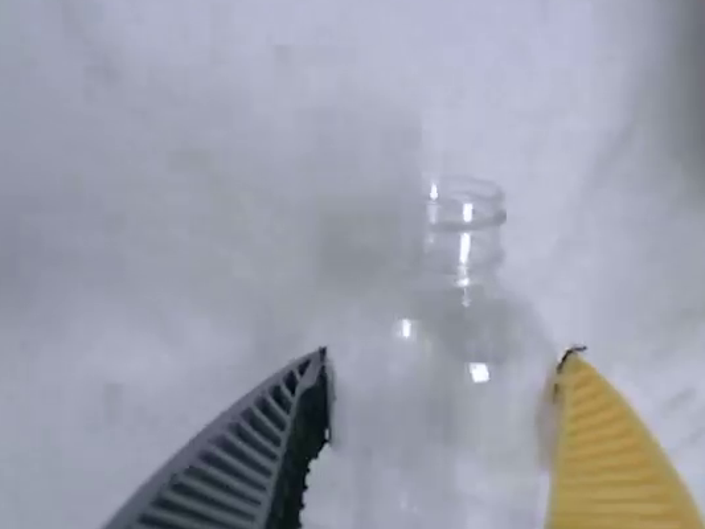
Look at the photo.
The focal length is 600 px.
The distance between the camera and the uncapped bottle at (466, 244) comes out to 12.1 centimetres.
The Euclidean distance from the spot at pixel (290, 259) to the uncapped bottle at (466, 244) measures 3.7 centimetres.
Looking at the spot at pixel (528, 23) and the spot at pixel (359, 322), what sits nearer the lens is the spot at pixel (528, 23).
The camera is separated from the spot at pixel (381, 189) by 11.8 centimetres.
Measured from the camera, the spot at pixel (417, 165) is 11.6 centimetres away.
